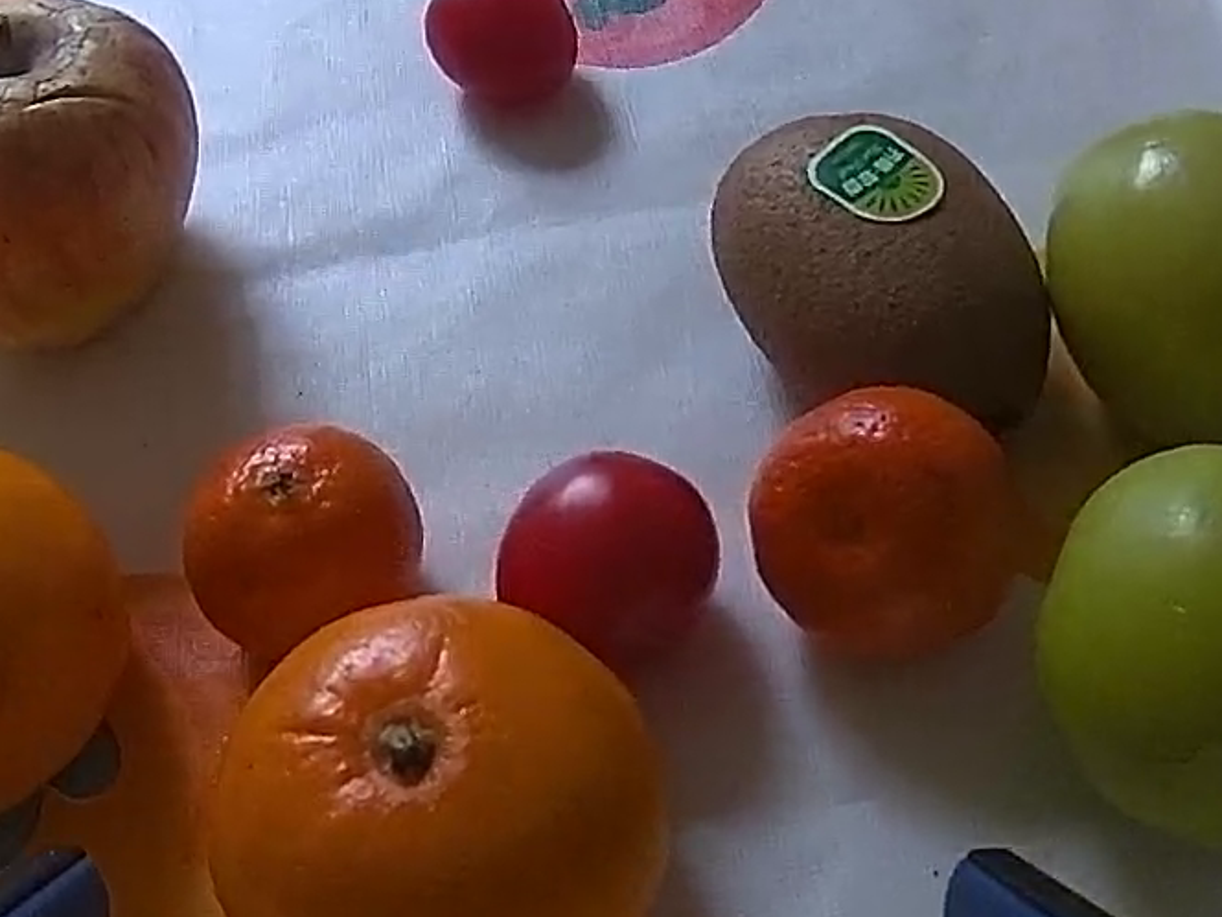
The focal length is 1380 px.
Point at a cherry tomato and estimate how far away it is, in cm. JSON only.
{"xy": [613, 547], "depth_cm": 19.3}
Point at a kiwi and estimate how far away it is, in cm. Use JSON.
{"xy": [869, 256], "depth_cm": 20.0}
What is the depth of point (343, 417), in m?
0.24
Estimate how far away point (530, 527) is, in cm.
19.9
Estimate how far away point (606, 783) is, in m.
0.16
